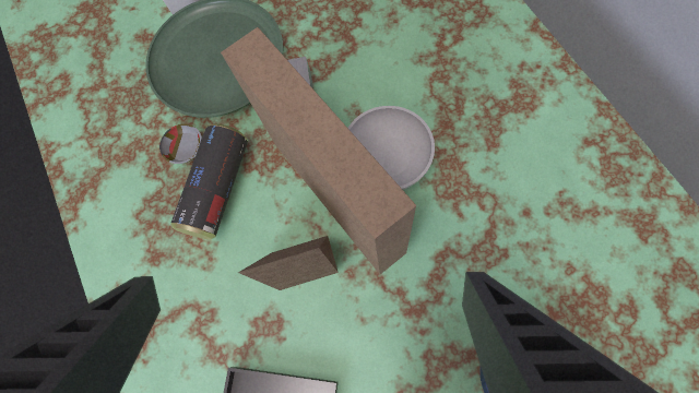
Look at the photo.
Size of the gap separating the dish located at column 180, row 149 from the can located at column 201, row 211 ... 12 mm
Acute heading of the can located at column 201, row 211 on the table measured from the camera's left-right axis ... 76 degrees
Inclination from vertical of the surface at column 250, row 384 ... 90 degrees
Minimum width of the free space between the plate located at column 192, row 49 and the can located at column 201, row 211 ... 25 mm
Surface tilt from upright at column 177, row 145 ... 89 degrees
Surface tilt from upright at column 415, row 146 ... 58 degrees
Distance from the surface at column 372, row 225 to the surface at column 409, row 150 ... 244 mm
